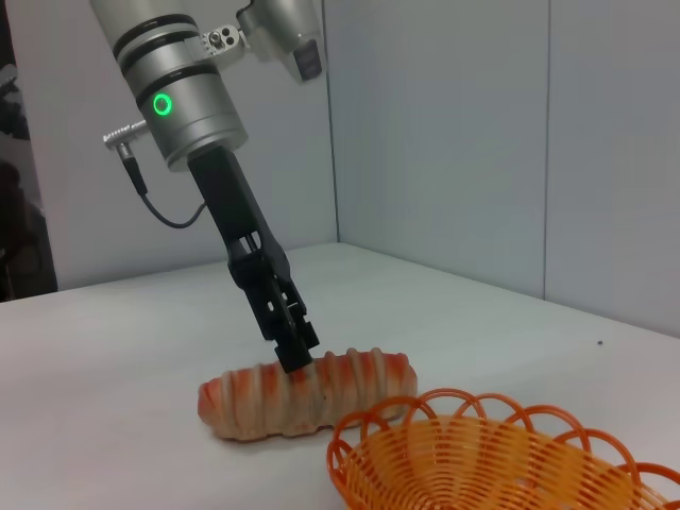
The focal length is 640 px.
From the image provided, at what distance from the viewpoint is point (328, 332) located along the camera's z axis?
0.600 meters

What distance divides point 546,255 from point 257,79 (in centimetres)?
48.5

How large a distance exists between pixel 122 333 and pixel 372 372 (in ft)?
1.049

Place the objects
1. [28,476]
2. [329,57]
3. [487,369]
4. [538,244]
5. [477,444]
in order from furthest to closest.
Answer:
1. [329,57]
2. [538,244]
3. [487,369]
4. [28,476]
5. [477,444]

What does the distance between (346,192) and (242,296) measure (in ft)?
0.985

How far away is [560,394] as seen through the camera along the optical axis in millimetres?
449

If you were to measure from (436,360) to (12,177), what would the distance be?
37.91 inches

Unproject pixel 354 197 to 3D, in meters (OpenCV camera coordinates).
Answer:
(0.011, -0.088, 0.949)

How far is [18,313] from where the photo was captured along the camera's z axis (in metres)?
0.721

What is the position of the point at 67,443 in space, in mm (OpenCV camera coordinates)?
(-182, 122, 423)

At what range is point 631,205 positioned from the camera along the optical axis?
21.85 inches

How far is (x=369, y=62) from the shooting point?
0.857 metres

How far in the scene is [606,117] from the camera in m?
0.561

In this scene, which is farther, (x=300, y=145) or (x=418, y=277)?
(x=300, y=145)

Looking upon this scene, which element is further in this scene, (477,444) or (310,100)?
(310,100)

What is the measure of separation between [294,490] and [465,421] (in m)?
0.101

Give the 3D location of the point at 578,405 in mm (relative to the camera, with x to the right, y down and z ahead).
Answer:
(155, 100, 433)

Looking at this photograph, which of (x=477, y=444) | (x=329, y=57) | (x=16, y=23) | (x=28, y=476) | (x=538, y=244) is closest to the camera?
(x=477, y=444)

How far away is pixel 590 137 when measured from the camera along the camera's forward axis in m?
0.579

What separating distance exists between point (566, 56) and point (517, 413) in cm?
38.0

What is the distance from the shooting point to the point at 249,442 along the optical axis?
40.9 centimetres

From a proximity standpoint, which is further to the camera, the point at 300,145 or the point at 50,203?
the point at 300,145

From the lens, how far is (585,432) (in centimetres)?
30.8
